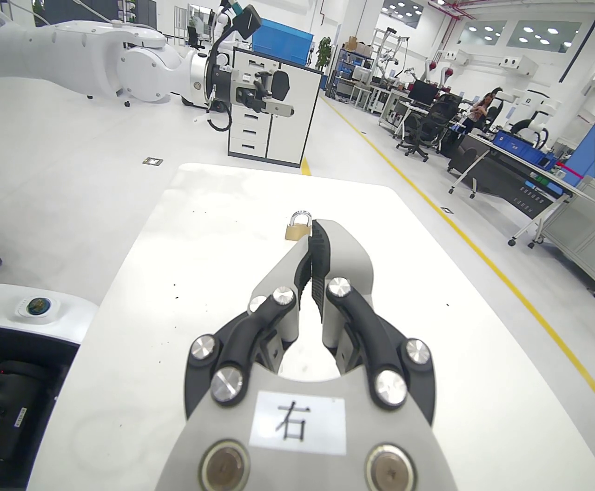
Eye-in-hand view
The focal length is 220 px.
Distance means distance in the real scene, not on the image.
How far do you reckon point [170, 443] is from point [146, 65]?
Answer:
about 48.1 centimeters
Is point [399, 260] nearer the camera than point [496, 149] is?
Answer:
yep
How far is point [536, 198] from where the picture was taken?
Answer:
about 232.7 centimeters
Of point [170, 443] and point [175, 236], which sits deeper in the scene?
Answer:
point [175, 236]
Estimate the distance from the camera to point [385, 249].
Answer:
about 43.7 centimeters
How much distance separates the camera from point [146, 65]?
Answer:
about 31.8 centimeters
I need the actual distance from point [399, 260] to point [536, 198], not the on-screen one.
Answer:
about 315.3 centimeters
